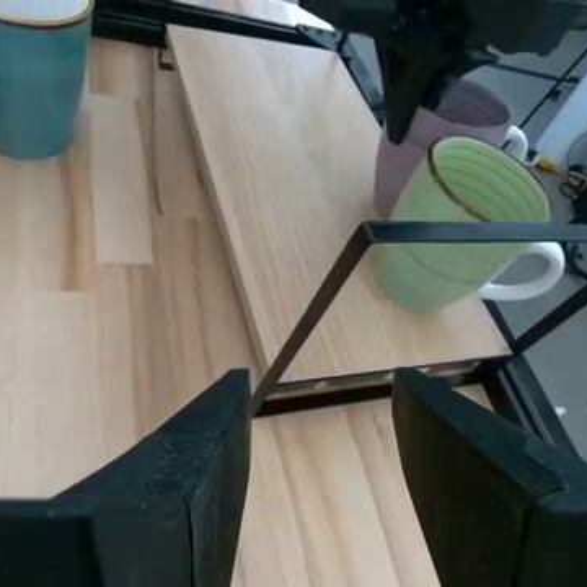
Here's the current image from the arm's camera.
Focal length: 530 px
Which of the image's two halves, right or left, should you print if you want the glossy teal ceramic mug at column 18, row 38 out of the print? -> right
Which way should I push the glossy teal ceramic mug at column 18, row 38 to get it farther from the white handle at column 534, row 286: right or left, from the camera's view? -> left
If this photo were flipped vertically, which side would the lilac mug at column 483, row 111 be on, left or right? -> right
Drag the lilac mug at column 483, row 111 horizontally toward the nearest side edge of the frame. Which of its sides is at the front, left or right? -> right
